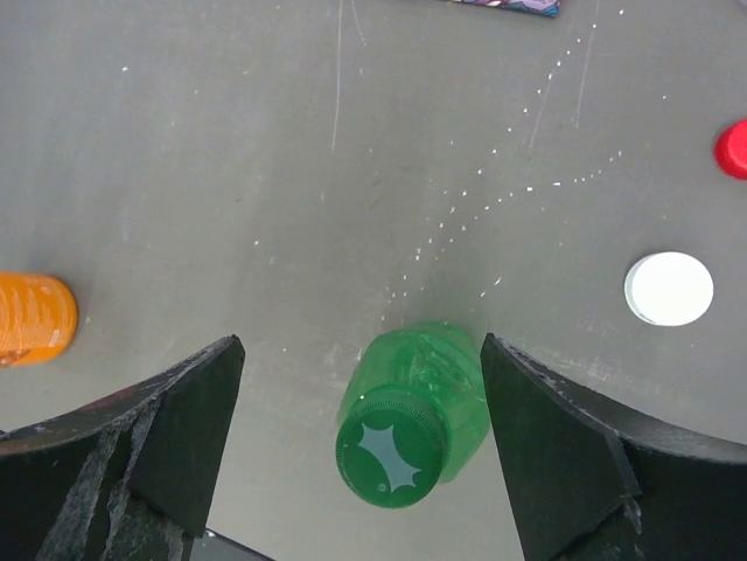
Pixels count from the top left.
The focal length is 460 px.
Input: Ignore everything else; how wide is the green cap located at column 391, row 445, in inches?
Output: 1.1 in.
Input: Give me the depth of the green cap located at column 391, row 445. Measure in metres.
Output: 0.117 m.
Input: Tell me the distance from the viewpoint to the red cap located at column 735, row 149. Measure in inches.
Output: 9.3 in.
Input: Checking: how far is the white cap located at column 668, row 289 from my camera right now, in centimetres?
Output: 24.2 cm.
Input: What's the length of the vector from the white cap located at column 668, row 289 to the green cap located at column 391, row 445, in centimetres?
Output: 20.1 cm.
